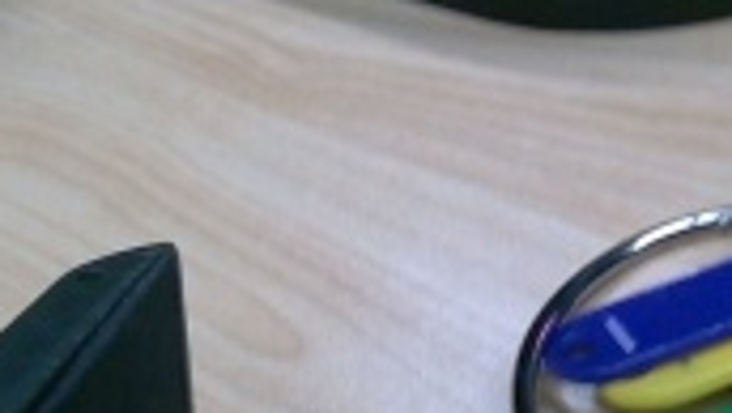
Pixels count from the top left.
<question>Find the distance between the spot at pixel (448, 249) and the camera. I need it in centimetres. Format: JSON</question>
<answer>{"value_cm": 17.1}</answer>
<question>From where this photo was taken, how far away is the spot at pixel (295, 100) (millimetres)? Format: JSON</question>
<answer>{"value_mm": 212}</answer>
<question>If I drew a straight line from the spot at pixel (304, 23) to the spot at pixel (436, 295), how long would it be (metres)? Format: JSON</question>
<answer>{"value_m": 0.097}</answer>
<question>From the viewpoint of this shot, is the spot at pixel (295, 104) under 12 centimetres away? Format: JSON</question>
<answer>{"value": false}</answer>
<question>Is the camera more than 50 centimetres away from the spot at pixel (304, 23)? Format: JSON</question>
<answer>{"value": false}</answer>
